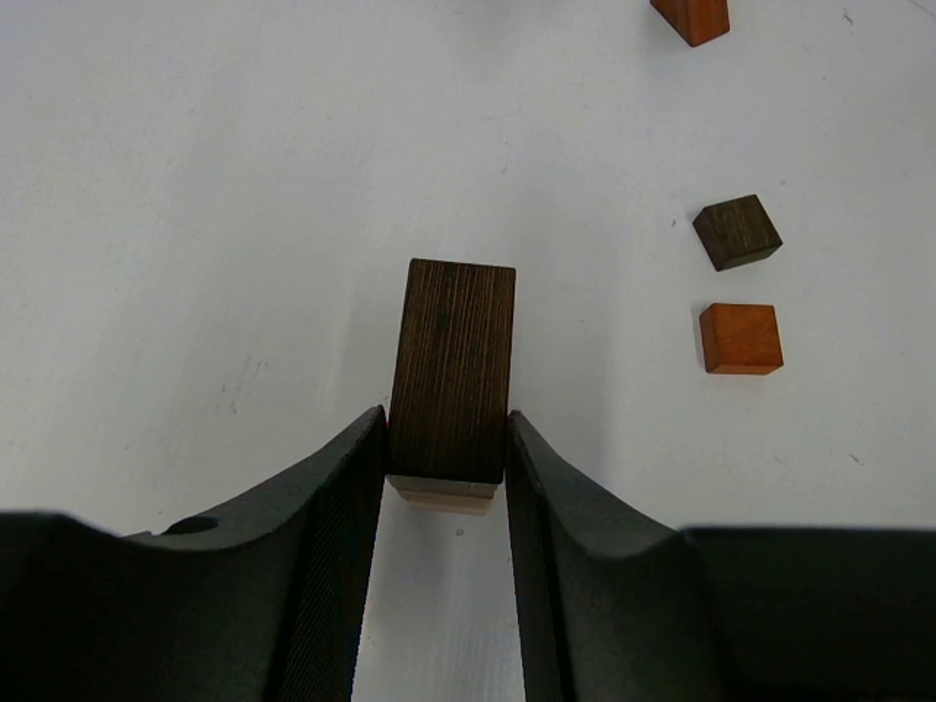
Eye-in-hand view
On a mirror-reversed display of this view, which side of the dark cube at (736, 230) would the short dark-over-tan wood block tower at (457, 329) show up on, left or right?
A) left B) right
B) right

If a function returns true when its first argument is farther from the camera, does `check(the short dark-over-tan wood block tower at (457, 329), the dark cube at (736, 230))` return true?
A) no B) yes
A) no

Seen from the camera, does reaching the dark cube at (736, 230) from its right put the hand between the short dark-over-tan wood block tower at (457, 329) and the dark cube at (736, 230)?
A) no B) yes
A) no

